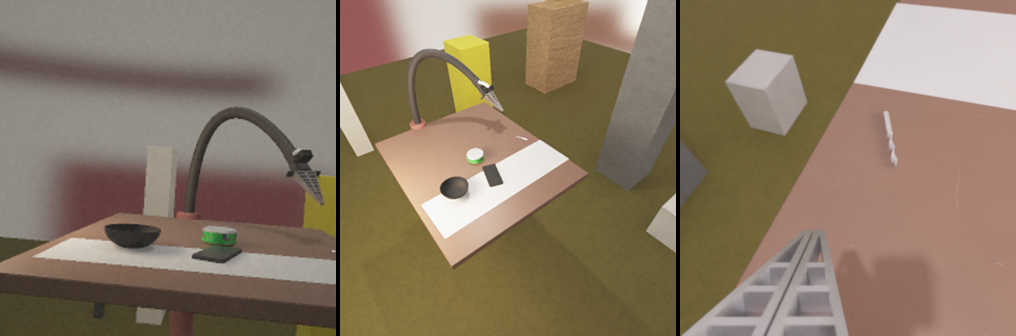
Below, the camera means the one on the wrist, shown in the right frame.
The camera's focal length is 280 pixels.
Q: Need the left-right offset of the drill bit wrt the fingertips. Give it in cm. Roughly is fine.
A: Right: 5 centimeters.
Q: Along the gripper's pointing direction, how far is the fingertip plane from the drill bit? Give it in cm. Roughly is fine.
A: 18 centimeters.
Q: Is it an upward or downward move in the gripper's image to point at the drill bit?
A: Up.
